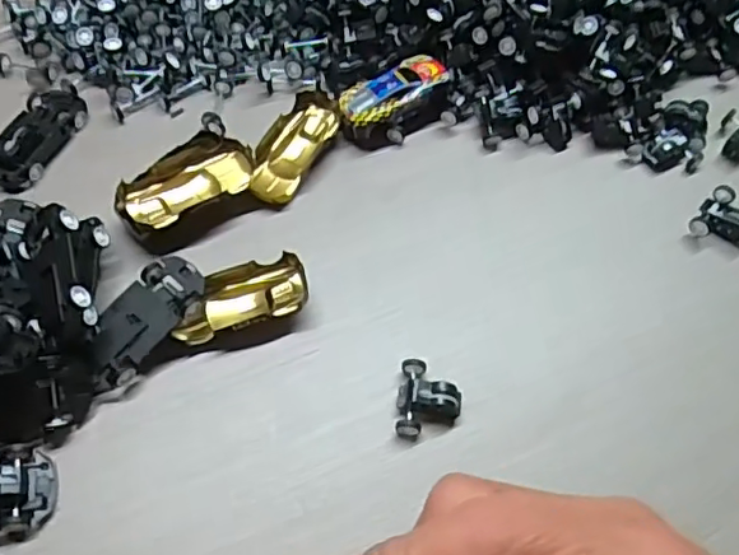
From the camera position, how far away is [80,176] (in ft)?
1.18

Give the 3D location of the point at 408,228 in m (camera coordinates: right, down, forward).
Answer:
(0.019, -0.024, 0.351)

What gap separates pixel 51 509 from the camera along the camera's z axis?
0.27 metres

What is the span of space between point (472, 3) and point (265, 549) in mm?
296

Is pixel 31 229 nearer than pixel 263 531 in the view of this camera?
No

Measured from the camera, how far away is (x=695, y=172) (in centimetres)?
38.7

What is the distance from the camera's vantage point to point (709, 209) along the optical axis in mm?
364

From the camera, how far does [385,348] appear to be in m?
0.32

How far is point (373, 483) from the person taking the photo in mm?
288

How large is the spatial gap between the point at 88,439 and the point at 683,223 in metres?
0.30

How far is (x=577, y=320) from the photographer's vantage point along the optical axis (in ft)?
1.10

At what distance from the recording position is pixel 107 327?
0.984 ft

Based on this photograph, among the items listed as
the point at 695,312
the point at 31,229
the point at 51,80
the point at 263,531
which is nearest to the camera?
the point at 263,531

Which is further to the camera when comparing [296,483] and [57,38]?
[57,38]

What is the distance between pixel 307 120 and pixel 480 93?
0.319ft

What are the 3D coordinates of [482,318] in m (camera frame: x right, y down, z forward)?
(0.052, 0.019, 0.327)

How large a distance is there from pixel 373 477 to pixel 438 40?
23.9 cm

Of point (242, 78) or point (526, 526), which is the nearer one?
point (526, 526)

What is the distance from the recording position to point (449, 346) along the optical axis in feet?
1.04

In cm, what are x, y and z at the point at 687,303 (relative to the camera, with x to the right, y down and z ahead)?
(15.6, 1.3, 34.9)

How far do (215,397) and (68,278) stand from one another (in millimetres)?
77

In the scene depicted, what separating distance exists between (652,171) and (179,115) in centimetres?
25.8

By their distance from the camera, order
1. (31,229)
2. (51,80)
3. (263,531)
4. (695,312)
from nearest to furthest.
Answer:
1. (263,531)
2. (31,229)
3. (695,312)
4. (51,80)
